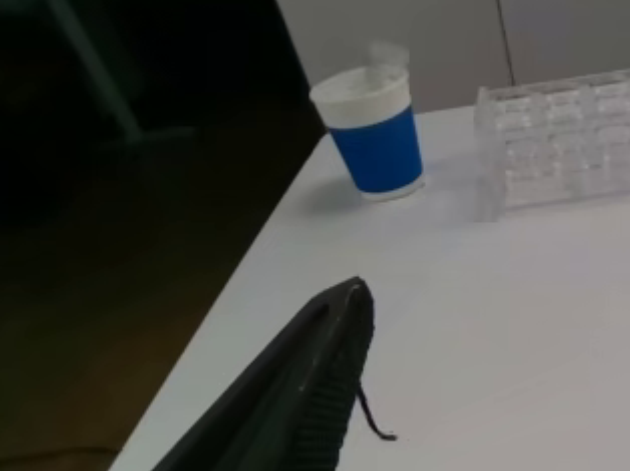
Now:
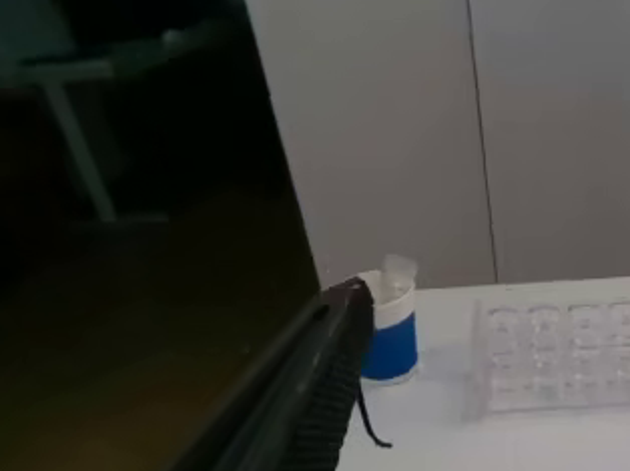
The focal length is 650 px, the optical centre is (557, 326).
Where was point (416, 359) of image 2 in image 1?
[420, 171]
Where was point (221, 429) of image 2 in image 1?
on the gripper
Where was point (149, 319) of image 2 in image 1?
[185, 228]
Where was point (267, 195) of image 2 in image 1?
[288, 97]
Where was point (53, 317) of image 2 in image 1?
[94, 234]
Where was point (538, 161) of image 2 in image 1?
out of view
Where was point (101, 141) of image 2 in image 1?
[115, 54]
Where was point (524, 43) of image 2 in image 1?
out of view
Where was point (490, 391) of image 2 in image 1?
[504, 188]
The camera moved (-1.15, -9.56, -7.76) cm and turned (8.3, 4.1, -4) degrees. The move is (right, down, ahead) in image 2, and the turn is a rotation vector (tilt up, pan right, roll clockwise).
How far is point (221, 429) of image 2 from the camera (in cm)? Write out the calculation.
Match in image 1: it moves with the camera, so can't triangulate
Depth by eye: about 8.3 cm
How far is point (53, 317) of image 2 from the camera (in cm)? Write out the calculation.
Match in image 1: (94, 234)
Lens distortion: too large to triangulate
Depth by eye: about 236.2 cm
